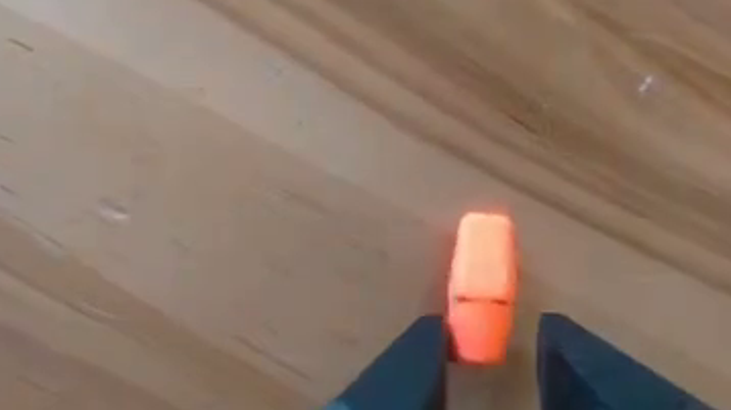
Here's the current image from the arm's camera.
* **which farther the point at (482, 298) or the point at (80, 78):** The point at (80, 78).
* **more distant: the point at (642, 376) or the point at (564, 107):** The point at (564, 107).
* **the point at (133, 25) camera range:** 4.8 inches.
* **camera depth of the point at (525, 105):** 4.4 inches.
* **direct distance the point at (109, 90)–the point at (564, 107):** 3.2 inches.
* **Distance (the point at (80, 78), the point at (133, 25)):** 0.5 inches.
